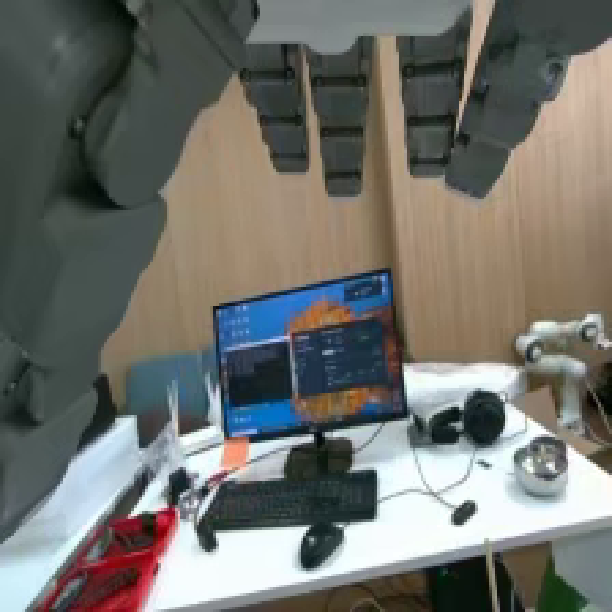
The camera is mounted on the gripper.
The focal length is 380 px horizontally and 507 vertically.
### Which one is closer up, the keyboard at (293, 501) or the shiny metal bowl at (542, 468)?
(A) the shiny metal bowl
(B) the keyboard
A

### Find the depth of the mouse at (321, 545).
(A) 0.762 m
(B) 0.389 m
A

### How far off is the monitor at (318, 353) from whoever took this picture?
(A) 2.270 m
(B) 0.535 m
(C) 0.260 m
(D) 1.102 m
D

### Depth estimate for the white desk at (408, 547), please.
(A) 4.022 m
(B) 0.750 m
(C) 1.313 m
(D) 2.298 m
B

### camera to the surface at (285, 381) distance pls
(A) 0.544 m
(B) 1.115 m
B

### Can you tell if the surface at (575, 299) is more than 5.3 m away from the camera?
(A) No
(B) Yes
A

